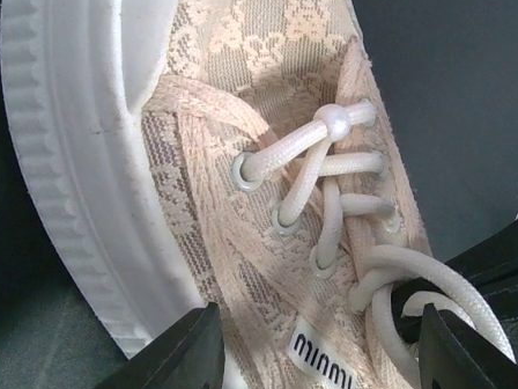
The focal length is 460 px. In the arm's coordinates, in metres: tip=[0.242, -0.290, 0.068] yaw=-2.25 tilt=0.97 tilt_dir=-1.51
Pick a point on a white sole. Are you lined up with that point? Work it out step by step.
White sole: at (74, 126)
Where the gripper would land, going straight down: (289, 327)
Offset right in the picture ≈ -0.043 m
Offset up in the picture ≈ 0.042 m
Picture right, in the arm's axes = (cos(yaw), sin(yaw)) = (cos(-2.25), sin(-2.25)) = (-0.628, -0.778)
Picture up, in the arm's axes = (-sin(yaw), cos(yaw)) = (0.778, -0.628)
Move = offset right · picture right + offset up · picture up = -0.043 · (-0.628, -0.778) + 0.042 · (0.778, -0.628) = (0.060, 0.007) m
Goal = tip + move = (0.242, -0.290) + (0.060, 0.007) = (0.302, -0.283) m
Distance to move = √(0.060² + 0.007²) = 0.060 m
Lined up (within 0.02 m)? 0.060 ≥ 0.02, so no
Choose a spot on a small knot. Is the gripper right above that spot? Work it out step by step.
Small knot: at (342, 118)
Where the gripper would land, going straight down: (289, 327)
Offset right in the picture ≈ 0.012 m
Offset up in the picture ≈ 0.050 m
Picture right, in the arm's axes = (cos(yaw), sin(yaw)) = (cos(-2.25), sin(-2.25)) = (-0.628, -0.778)
Picture up, in the arm's axes = (-sin(yaw), cos(yaw)) = (0.778, -0.628)
Move = offset right · picture right + offset up · picture up = 0.012 · (-0.628, -0.778) + 0.050 · (0.778, -0.628) = (0.031, -0.041) m
Goal = tip + move = (0.242, -0.290) + (0.031, -0.041) = (0.273, -0.331) m
Distance to move = √(0.031² + (-0.041)²) = 0.051 m
Lined up (within 0.02 m)? 0.051 ≥ 0.02, so no
